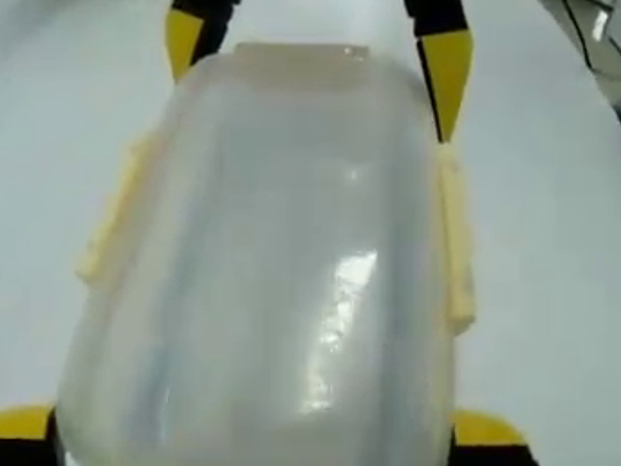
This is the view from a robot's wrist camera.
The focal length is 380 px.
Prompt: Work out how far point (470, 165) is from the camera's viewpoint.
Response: 22.0 cm

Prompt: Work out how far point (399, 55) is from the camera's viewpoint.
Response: 28.1 cm

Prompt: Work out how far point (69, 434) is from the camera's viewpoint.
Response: 7.8 cm

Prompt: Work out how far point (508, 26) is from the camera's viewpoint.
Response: 32.0 cm

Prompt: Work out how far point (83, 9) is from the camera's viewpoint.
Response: 38.6 cm

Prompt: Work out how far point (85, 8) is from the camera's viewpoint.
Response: 38.9 cm

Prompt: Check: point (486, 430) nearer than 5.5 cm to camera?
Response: no

